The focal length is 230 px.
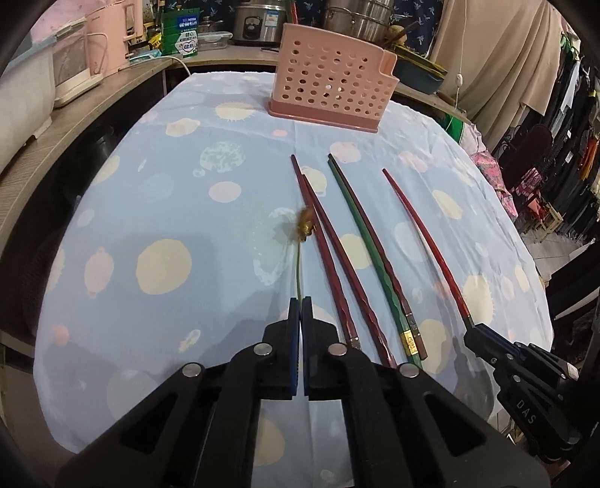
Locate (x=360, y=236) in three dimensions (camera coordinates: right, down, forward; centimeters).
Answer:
(5.3, -0.6, 20.1)

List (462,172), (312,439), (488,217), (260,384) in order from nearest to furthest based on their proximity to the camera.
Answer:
1. (260,384)
2. (312,439)
3. (488,217)
4. (462,172)

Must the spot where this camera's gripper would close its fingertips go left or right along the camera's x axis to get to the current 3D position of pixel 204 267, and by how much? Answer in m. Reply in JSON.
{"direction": "left", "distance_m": 0.070}

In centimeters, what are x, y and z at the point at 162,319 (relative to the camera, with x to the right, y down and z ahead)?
(-9.2, 5.1, 12.9)

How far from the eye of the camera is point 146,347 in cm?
11.5

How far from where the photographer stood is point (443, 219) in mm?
243

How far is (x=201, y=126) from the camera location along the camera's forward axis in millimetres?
252

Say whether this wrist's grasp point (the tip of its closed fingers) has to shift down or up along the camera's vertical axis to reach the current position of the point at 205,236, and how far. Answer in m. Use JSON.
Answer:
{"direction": "up", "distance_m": 0.040}

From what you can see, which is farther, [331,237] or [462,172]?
[462,172]

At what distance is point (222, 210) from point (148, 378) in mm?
145

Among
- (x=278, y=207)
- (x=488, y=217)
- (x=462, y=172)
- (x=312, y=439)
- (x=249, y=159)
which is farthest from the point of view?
(x=462, y=172)

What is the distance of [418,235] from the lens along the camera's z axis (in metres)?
0.22

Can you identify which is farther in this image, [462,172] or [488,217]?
[462,172]

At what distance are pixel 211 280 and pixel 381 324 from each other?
0.420 ft

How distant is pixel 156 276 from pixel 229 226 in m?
0.07

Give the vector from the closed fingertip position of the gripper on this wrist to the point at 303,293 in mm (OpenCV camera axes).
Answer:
(2, 1, 30)

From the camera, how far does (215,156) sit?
22.4 cm

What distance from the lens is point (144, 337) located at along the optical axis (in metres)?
0.12

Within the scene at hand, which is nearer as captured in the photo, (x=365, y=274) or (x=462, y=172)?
(x=365, y=274)

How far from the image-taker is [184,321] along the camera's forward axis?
132 millimetres

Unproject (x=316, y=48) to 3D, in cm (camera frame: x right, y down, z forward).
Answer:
(2.1, -25.1, 21.8)

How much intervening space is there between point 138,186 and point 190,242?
3.89 inches

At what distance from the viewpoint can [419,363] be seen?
138 millimetres

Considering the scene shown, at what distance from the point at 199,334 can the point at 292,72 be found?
1.035 feet

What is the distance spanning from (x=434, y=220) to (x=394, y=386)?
9.01 inches

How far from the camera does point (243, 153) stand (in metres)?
0.23

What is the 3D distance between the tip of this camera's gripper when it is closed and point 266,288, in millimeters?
36
